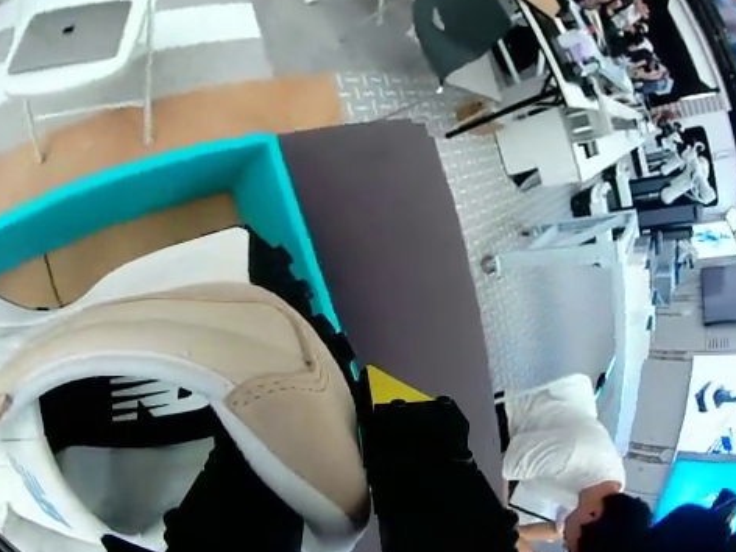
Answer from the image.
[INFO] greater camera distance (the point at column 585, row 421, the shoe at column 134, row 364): point at column 585, row 421
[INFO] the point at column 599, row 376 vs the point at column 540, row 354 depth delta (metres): 1.01
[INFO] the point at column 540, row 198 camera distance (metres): 2.16
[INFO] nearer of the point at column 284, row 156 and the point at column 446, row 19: point at column 284, row 156
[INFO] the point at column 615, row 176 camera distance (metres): 2.83
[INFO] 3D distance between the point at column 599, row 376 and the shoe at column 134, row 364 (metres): 4.40
